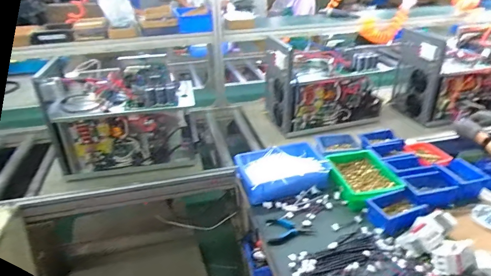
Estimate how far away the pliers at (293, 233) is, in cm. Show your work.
Opposite edges: (270, 238), (311, 234)
Actual size across the view ≈ 12.6 cm
Size in pixels = √((311 - 270)² + (238 - 234)²) = 41 px
Focal length ≈ 350 px
Depth = focal length · actual size / size in pixels = 350 · 12.6 / 41 = 107.6 cm
